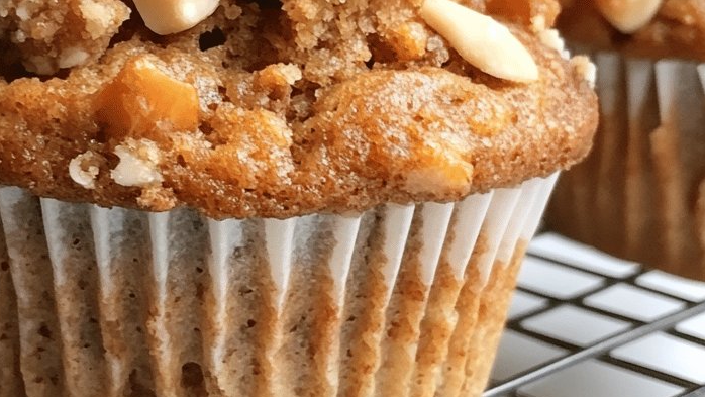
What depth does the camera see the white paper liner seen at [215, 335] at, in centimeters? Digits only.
19.5

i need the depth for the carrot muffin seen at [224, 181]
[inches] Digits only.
7.3

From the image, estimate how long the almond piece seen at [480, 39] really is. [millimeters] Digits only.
14

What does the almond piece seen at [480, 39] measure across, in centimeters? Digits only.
0.5

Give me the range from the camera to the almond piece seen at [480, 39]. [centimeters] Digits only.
19.8

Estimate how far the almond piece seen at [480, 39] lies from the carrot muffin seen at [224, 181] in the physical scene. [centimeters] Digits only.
3.2

